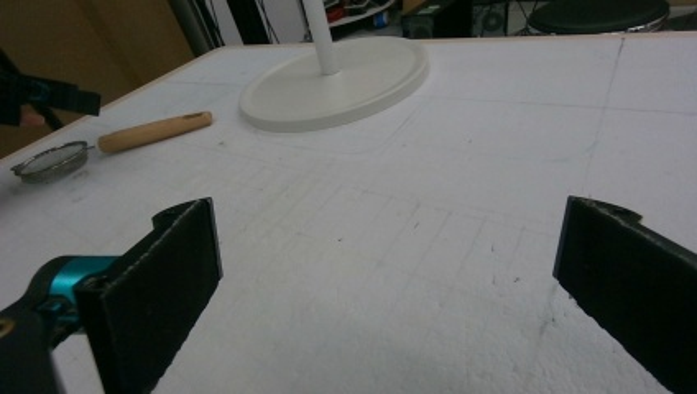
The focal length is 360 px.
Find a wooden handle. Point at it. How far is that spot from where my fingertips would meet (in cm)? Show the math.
Where the fingertips would meet: pixel (376, 217), depth ≈ 11.2 cm
Wooden handle: pixel (143, 135), depth ≈ 37.6 cm
Forward = object depth − fingertip depth = 37.6 − 11.2 = 26.4 cm
Right of the fingertips ≈ -22.5 cm
Down from the fingertips ≈ -7.1 cm
Straight-line distance = √(forward² + right² + down²) = √(26.4² + (-22.5)² + (-7.1)²) = 35.4 cm
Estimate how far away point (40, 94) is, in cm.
30.0
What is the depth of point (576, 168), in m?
0.207
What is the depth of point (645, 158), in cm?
20.0
